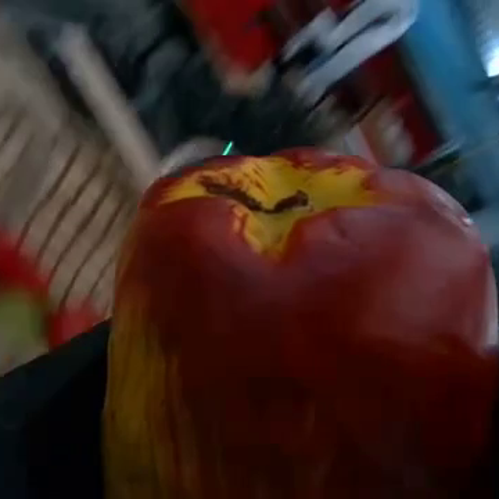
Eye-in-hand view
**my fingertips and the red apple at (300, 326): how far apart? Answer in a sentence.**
From the end effector fingertips to the red apple at (300, 326) it is 44 mm.

